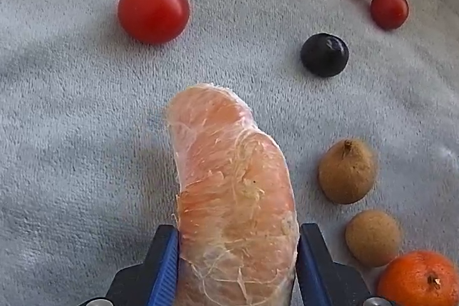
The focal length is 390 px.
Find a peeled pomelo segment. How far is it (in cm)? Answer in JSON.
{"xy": [237, 221], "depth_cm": 10.7}
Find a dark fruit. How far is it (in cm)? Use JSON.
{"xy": [324, 51], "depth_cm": 18.6}
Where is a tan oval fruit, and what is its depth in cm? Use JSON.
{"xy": [347, 169], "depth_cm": 16.2}
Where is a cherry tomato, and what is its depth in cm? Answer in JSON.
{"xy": [153, 9], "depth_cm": 15.8}
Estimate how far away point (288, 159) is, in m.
0.18
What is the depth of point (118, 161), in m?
0.15
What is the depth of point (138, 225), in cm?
14.3
